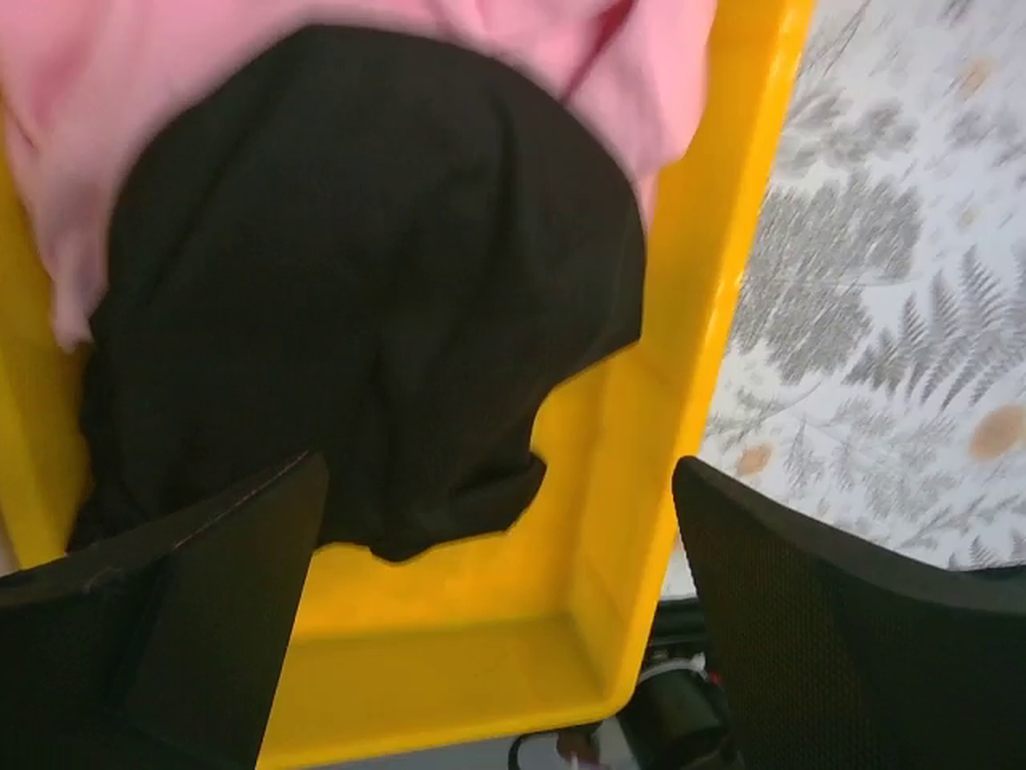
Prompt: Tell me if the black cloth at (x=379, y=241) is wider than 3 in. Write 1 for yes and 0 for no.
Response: 1

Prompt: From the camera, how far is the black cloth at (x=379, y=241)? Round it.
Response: 17 cm

